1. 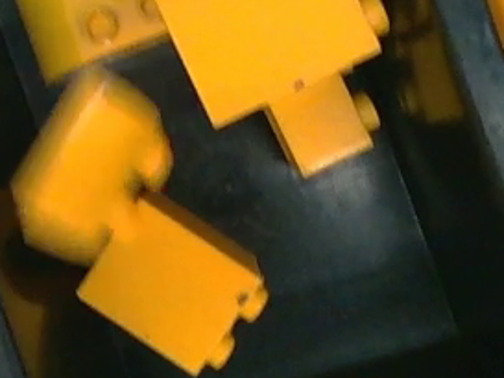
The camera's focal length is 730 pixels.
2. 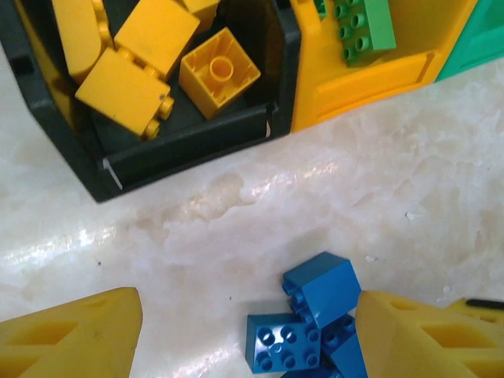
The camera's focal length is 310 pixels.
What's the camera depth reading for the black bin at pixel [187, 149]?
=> approx. 6.7 in
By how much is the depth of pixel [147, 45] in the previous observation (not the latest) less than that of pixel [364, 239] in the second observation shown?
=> 1.4 in
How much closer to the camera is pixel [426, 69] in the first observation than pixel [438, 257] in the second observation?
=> 3.9 in
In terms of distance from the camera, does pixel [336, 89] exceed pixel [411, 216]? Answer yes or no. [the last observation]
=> no
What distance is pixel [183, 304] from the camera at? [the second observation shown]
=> approx. 8.1 in
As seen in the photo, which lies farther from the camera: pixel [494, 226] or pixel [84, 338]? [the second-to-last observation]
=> pixel [84, 338]
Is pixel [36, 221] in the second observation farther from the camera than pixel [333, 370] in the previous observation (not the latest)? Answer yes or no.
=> no
